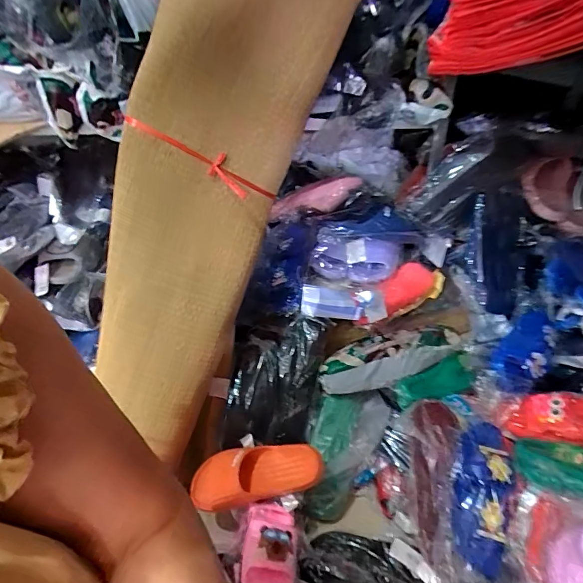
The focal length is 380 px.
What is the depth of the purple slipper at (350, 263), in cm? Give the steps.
Opposite edges: (310, 260), (400, 260)
Actual size parallel to the image plane ≈ 20.8 cm
Size in pixels = 400 − 310 = 90 px
Depth = focal length × actual size ÷ size in pixels = 380 × 20.8 ÷ 90 = 87.8 cm
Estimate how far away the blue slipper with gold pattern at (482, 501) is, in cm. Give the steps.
Opposite edges: (490, 423), (473, 570)
Actual size parallel to the image plane ≈ 24.4 cm
Size in pixels = √((490 − 473)² + (570 − 423)²) = 148 px
Depth = focal length × actual size ÷ size in pixels = 380 × 24.4 ÷ 148 = 62.6 cm
